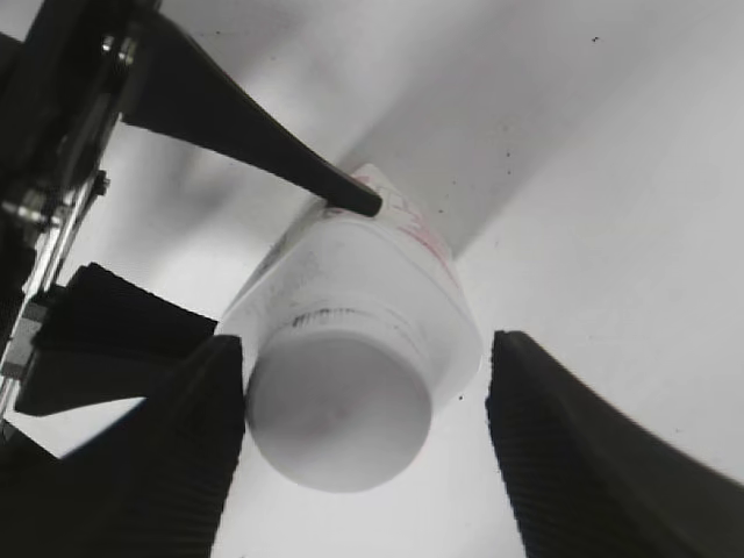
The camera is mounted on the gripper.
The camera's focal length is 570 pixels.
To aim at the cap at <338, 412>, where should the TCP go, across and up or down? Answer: Left by 0.006m / down by 0.000m.
